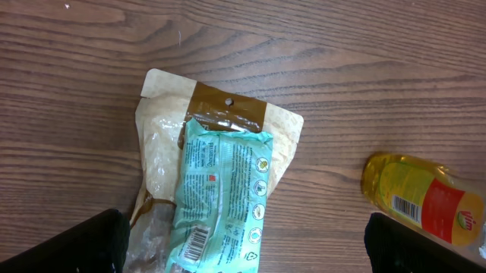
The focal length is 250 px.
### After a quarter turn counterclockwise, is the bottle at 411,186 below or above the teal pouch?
above

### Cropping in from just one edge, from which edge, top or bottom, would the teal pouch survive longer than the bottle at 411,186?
top

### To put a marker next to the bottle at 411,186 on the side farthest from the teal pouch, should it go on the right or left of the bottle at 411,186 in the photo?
right

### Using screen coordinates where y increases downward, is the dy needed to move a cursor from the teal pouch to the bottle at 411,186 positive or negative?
negative

